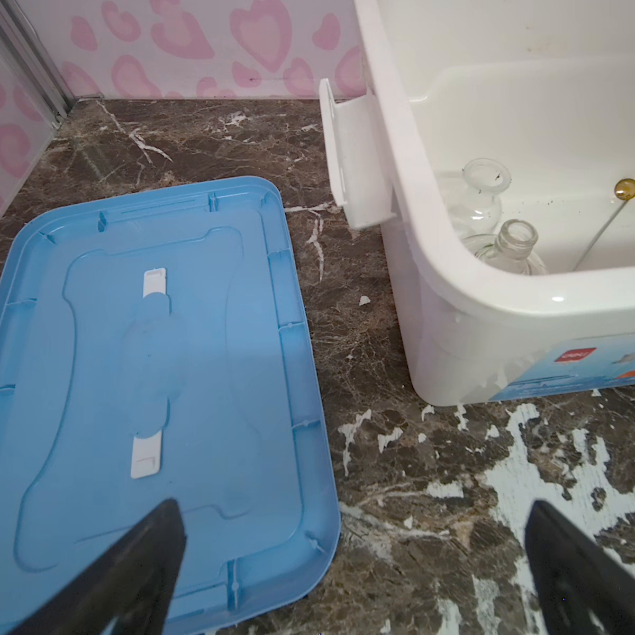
> Which side edge, right or left, would the blue lid leave the frame through if it took the longest horizontal path out? Return JSON.
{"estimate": "right"}
> If this photo were rotated 180 degrees, which side would the blue lid be on, left or right? Return JSON.
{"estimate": "right"}
